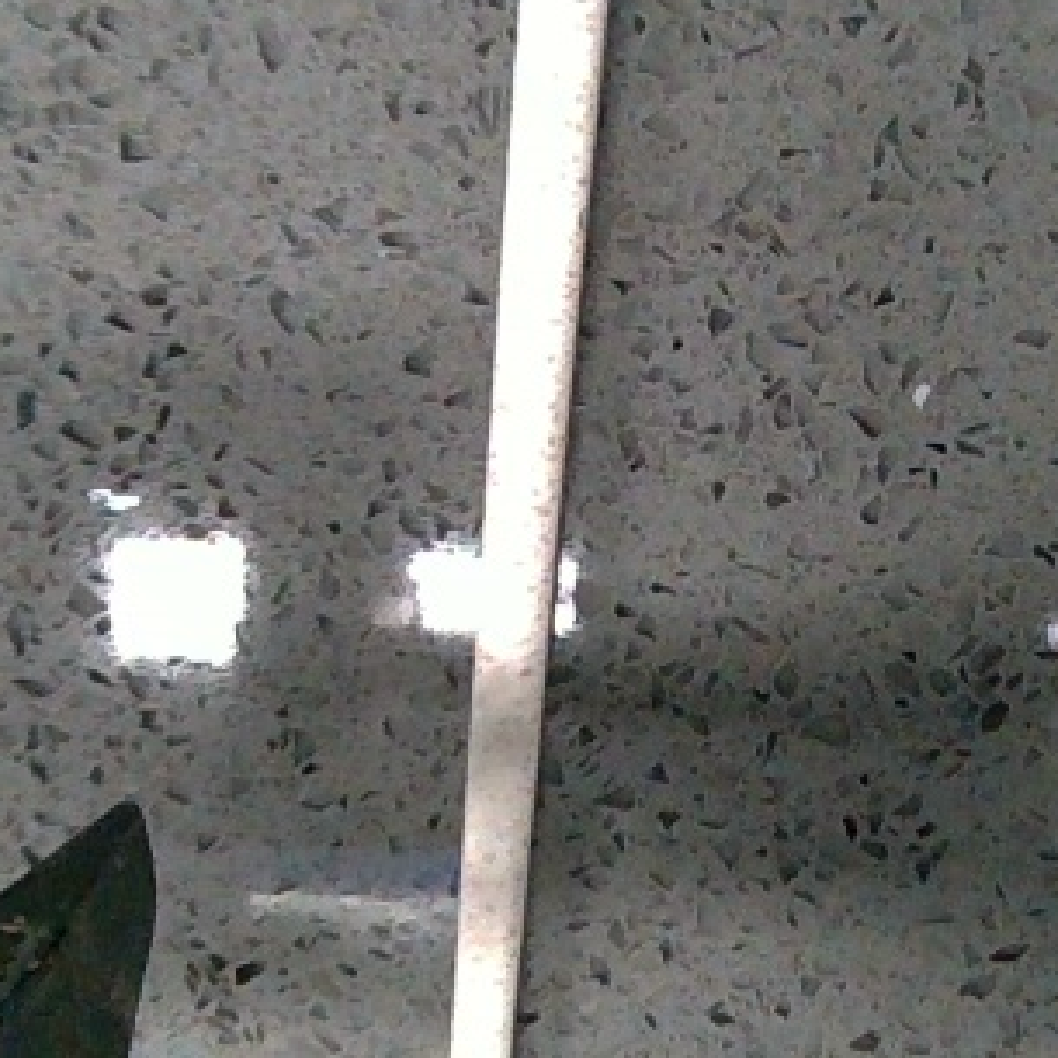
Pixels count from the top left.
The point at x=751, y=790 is 0.000 m above the floor.
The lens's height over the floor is 0.118 m.
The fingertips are 0.024 m off the floor.
